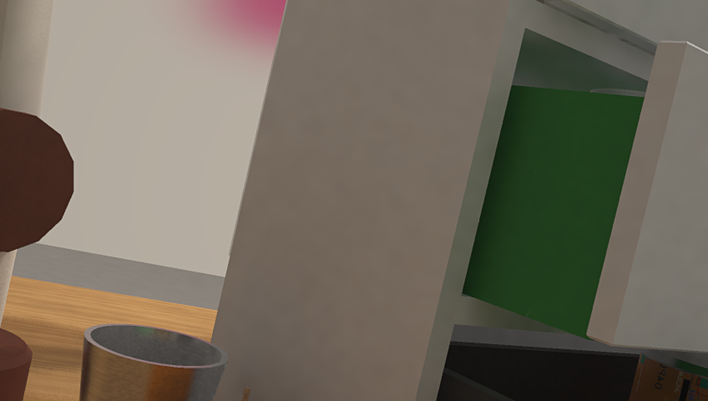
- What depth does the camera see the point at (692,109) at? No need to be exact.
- 319 millimeters
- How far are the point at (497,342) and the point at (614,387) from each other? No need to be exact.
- 118 millimeters
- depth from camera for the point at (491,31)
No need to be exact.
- 360 millimeters
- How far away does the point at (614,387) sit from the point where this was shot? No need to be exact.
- 549 millimeters
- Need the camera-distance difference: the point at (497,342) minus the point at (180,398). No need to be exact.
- 252 millimeters
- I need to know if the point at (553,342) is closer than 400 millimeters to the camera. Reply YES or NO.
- NO
